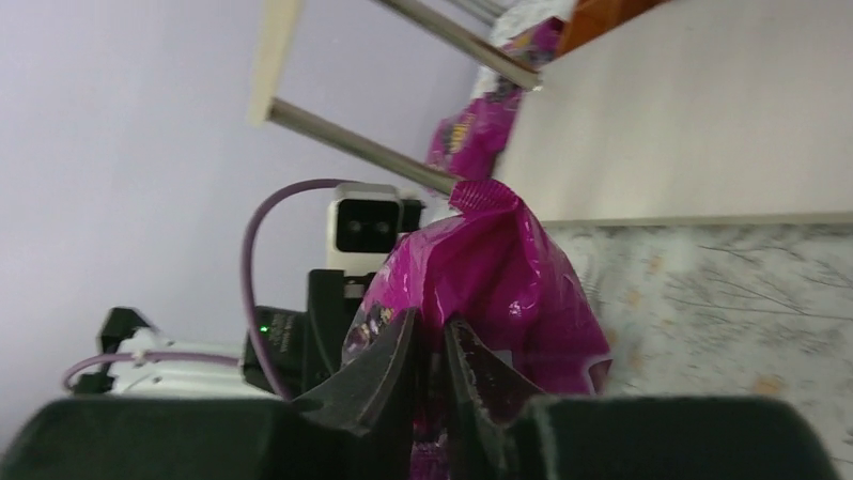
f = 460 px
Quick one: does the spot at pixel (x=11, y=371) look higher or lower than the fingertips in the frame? lower
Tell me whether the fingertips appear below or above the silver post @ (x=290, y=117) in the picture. below
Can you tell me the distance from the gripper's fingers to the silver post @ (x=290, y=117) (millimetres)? 353
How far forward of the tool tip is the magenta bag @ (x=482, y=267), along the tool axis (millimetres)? 6
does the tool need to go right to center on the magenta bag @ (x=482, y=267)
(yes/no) yes
